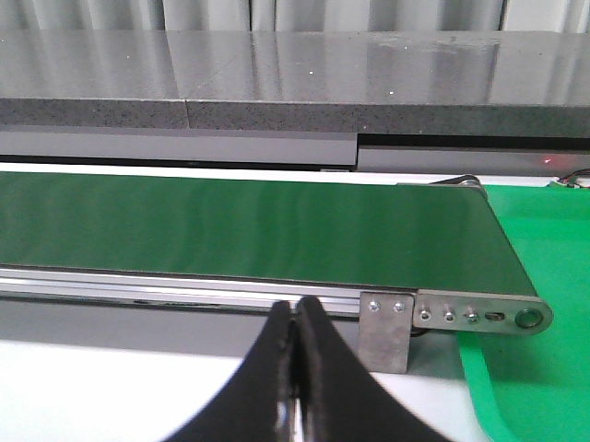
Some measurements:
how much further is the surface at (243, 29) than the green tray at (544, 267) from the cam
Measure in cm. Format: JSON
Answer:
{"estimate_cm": 69.0}
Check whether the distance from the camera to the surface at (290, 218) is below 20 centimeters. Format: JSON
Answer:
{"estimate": false}
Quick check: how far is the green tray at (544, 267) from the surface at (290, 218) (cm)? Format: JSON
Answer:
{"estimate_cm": 24.2}
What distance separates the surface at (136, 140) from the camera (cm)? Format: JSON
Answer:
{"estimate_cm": 62.5}
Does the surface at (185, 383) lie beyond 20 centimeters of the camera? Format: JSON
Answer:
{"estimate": true}
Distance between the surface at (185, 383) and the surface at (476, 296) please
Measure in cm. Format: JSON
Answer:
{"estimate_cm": 20.0}
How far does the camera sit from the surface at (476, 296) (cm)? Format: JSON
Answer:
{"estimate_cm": 27.9}
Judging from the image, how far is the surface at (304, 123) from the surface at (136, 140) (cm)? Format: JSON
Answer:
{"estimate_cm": 23.5}
